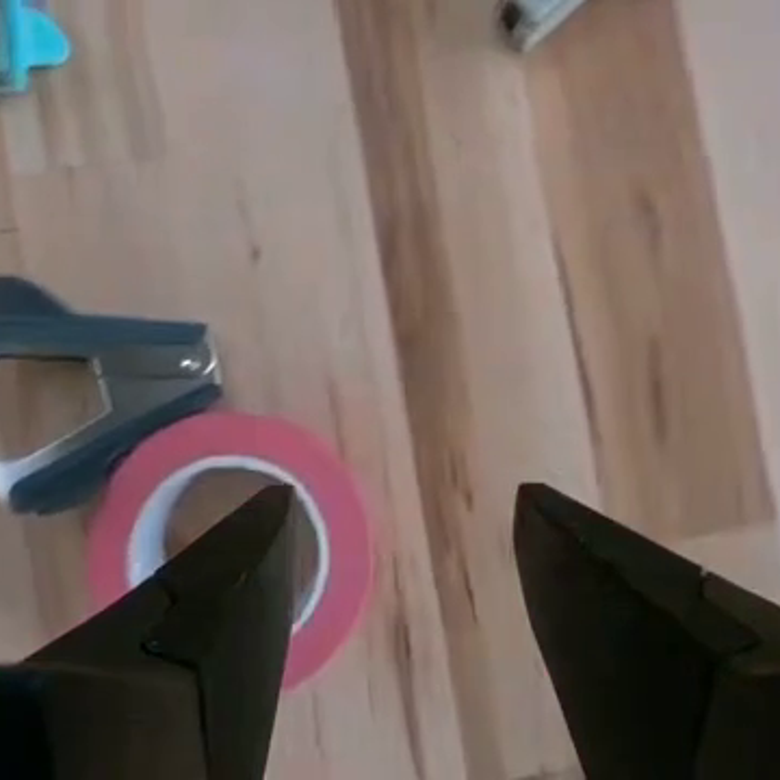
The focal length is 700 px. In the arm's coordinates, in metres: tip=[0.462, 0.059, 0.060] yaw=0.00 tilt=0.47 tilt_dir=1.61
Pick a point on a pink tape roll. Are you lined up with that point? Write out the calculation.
Pink tape roll: at (349, 536)
Going straight down, the gripper lands at: (399, 495)
Error right in the image ~ -0.012 m
Error up in the image ~ -0.008 m
Image right, in the arm's axes = (cos(yaw), sin(yaw)) = (cos(0.00), sin(0.00)) = (1.000, 0.000)
Image up, in the arm's axes = (-sin(yaw), cos(yaw)) = (0.000, 1.000)
Move = error right * image right + error up * image up = -0.012 * (1.000, 0.000) + (-0.008) * (0.000, 1.000) = (-0.012, -0.008) m
Goal = tip + move = (0.462, 0.059) + (-0.012, -0.008) = (0.450, 0.051) m
Length of the move = sqrt((-0.012)**2 + (-0.008)**2) = 0.014 m
Lined up (within 0.02 m)? 0.014 < 0.02, so yes
